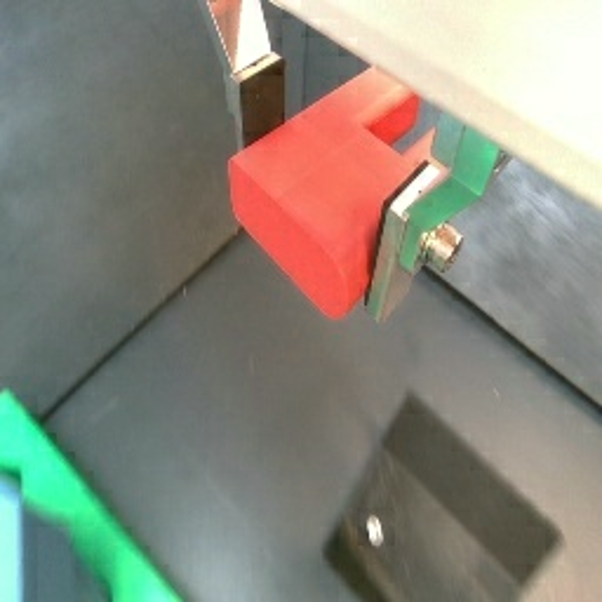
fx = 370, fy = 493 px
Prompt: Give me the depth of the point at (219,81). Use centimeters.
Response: 35.8 centimeters

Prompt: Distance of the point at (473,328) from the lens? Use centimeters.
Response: 35.5 centimeters

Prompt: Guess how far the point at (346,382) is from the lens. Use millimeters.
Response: 321 millimeters

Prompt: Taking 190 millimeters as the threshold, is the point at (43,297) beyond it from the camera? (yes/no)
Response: yes

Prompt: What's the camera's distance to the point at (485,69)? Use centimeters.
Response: 6.3 centimeters

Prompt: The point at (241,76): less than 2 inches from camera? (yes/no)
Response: no

